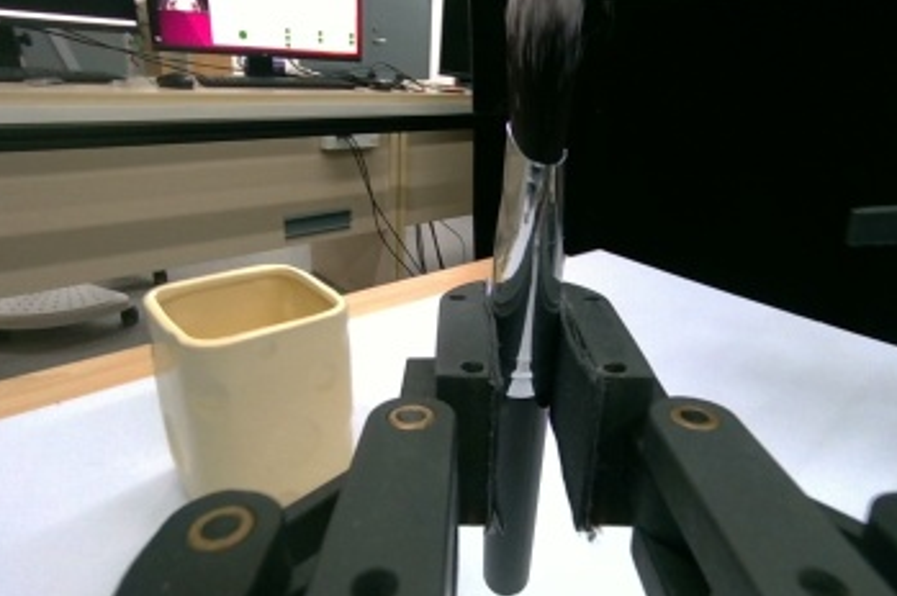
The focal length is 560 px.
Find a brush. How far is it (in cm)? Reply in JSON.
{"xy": [525, 260], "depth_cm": 8.9}
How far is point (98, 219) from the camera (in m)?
1.268
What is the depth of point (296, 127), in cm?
116.5
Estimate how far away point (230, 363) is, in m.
0.234
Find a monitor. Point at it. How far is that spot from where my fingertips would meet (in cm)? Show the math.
Where the fingertips would meet: pixel (514, 330), depth ~ 11.2 cm
Monitor: pixel (255, 19), depth ~ 163.7 cm
Forward = object depth - fingertip depth = 163.7 - 11.2 = 152.5 cm
Right of the fingertips ~ -61.9 cm
Down from the fingertips ~ -83.0 cm
Straight-line distance = sqrt(forward**2 + right**2 + down**2) = sqrt(152.5**2 + (-61.9)**2 + (-83.0)**2) = 184.3 cm
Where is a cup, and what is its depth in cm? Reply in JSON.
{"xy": [250, 376], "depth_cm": 24.1}
